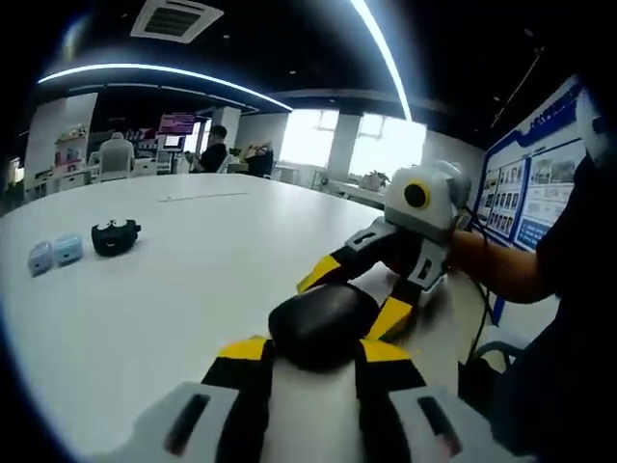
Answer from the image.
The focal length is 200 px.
The spot at (207, 227) is how far from the camera? [m] Round it. Answer: 0.29 meters
Give me the range from the camera to the spot at (366, 117). [m] Round it. Answer: 4.14 meters
Quick one: depth of the earbud case at pixel (323, 323)? [m] Round it. Answer: 0.12 meters
Where along the depth axis is the white desk at pixel (193, 289), counting from the camera? [m] Round it. Answer: 0.15 meters
Work out how far the spot at (231, 325) is from the camera's viewpoint. [m] Round it. Answer: 0.13 meters
